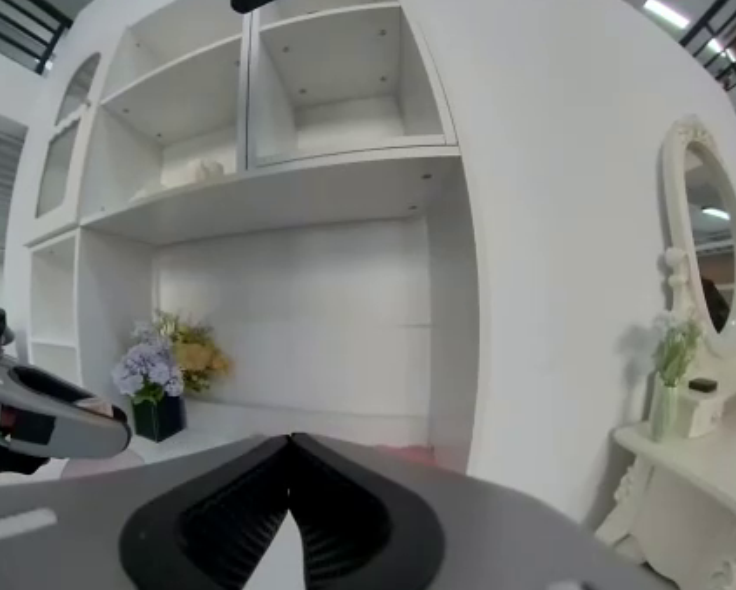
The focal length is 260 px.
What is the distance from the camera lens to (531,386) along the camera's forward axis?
52.3 cm

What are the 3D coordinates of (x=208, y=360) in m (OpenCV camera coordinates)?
(-0.344, 0.144, 0.493)

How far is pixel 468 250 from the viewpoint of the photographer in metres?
0.334

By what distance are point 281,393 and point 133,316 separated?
1.332 feet

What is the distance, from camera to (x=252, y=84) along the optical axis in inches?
12.75

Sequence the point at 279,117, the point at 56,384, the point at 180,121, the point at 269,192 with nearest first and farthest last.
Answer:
the point at 56,384
the point at 269,192
the point at 279,117
the point at 180,121

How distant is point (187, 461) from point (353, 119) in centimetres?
66.9

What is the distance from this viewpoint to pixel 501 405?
1.706 ft

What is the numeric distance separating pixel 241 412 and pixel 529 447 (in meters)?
0.649

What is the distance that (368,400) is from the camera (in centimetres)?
52.9

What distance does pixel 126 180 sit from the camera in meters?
0.435

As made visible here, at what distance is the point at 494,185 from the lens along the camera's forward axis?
1.782ft

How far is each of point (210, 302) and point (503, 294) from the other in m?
0.638

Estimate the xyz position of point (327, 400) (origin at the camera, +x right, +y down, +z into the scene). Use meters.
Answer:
(-0.080, 0.223, 0.528)

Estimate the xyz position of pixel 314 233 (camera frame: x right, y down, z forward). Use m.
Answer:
(-0.110, -0.134, 0.550)

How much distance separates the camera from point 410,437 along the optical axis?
505mm

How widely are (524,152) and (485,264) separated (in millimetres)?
435

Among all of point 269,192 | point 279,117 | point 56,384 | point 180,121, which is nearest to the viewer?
point 56,384

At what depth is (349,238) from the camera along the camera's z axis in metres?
0.550

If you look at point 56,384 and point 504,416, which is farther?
point 504,416

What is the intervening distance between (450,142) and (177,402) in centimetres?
73.0

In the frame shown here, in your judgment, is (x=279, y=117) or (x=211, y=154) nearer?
(x=279, y=117)
